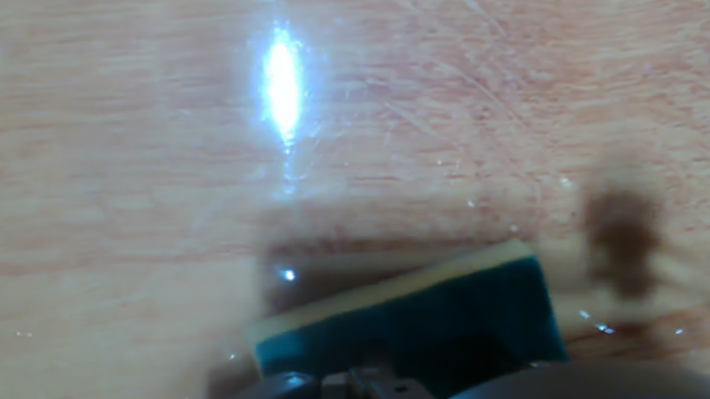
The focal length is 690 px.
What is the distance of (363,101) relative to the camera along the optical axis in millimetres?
239

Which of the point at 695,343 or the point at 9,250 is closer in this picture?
the point at 9,250

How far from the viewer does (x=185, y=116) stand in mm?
234

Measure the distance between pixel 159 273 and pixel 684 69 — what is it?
0.642 feet

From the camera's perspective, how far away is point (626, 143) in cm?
24.7

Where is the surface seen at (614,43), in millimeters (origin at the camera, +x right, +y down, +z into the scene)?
(90, -54, 245)

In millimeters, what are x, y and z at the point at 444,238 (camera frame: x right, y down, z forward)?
(31, 14, 243)

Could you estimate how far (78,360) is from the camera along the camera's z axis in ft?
0.77

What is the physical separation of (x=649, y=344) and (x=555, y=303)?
36 mm

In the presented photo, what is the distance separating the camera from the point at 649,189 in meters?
0.25

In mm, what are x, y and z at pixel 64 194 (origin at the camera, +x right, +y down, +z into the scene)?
(-100, -2, 232)

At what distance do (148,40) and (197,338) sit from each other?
104mm

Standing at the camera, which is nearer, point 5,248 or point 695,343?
point 5,248

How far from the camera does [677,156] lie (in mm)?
249

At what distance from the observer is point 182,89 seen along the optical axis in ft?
0.77

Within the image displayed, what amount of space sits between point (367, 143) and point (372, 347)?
74mm

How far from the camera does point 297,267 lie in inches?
9.42

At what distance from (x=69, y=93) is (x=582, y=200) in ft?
0.59

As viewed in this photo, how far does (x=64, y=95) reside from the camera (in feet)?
0.76
